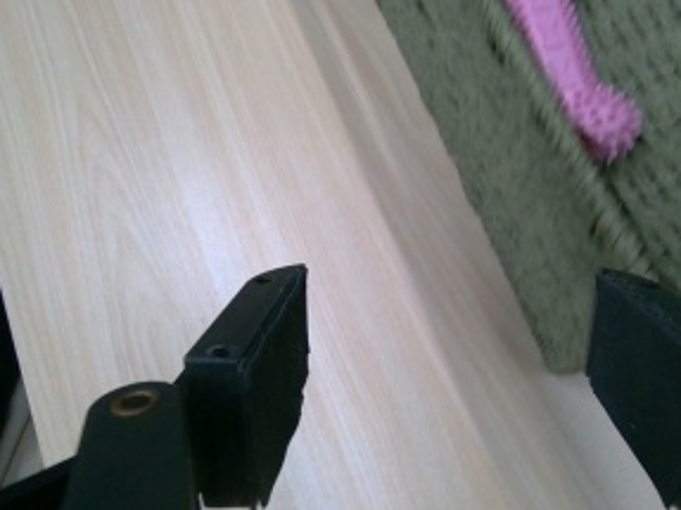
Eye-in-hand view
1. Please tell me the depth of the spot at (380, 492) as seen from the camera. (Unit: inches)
8.7 inches.
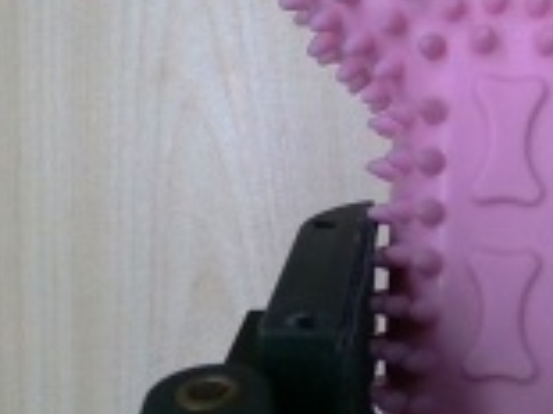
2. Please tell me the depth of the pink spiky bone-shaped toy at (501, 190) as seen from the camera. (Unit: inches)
2.9 inches.
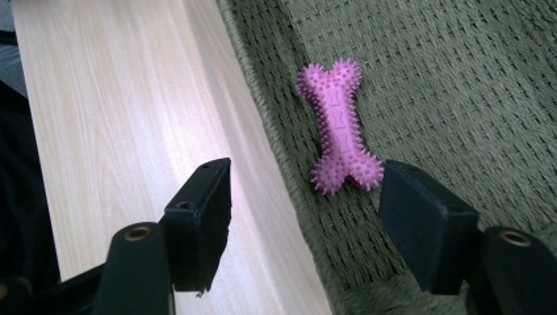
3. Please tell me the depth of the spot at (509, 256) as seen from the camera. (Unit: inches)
2.3 inches.
